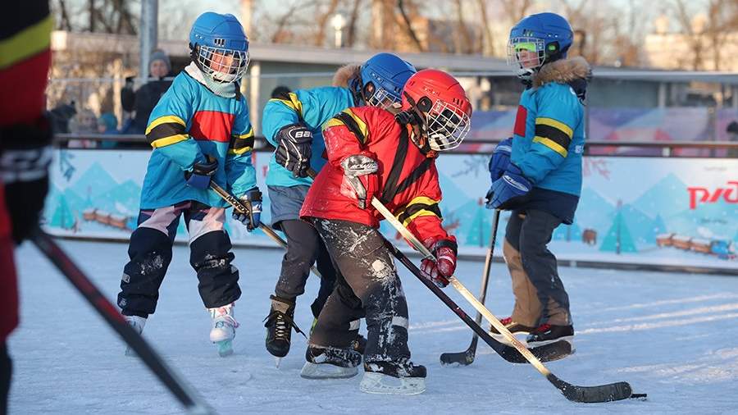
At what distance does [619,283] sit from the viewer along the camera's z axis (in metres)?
15.4

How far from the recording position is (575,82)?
1006cm

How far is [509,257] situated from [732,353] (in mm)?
1176

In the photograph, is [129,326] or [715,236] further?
[715,236]

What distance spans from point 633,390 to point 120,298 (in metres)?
2.29

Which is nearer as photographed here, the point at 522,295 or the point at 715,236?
the point at 522,295

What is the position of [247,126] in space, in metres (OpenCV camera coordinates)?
(-0.54, -0.36, 9.83)

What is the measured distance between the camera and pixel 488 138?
21875 mm

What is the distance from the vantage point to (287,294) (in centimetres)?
898

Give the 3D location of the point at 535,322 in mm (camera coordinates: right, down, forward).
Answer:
(784, 544, 10367)

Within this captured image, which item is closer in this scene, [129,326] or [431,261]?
[129,326]

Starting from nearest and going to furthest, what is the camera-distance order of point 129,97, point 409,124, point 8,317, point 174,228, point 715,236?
point 8,317 < point 409,124 < point 174,228 < point 715,236 < point 129,97

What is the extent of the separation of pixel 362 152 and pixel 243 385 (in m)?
1.05

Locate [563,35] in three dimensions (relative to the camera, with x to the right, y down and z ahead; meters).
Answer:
(0.91, -0.80, 10.24)

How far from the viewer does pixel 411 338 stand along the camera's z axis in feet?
34.8

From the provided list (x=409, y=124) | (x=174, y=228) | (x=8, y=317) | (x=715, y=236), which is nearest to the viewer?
(x=8, y=317)

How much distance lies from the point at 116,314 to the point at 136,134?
1614 centimetres

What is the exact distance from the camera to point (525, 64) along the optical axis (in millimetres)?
10211

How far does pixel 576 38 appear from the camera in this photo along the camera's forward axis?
5209cm

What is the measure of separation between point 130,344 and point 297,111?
5142 mm

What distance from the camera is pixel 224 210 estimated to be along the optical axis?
9820 millimetres

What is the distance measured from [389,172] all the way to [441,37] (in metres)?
56.7

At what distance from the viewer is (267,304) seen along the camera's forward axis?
12.7 meters
